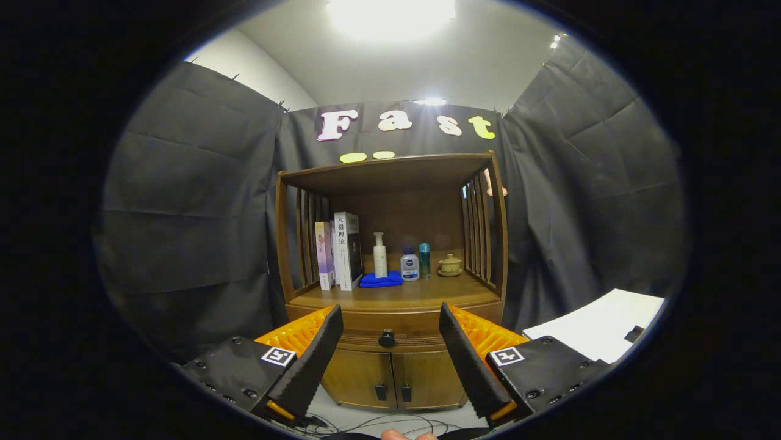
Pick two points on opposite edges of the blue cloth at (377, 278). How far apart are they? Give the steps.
Actual span ≈ 12.9 cm
Edge pixels: (361, 280), (401, 277)
Span in pixels = √((401 − 361)² + (280 − 277)²) = 40 px
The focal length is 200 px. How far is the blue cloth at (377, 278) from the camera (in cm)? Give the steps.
Distance = focal length × actual span / span in pixels = 200 × 12.9 / 40 = 64.5 cm
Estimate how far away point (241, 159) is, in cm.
85.7
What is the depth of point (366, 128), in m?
1.296
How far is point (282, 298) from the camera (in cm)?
90.5
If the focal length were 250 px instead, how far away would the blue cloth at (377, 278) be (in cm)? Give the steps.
Distance = focal length × actual span / span in pixels = 250 × 12.9 / 40 = 80.6 cm
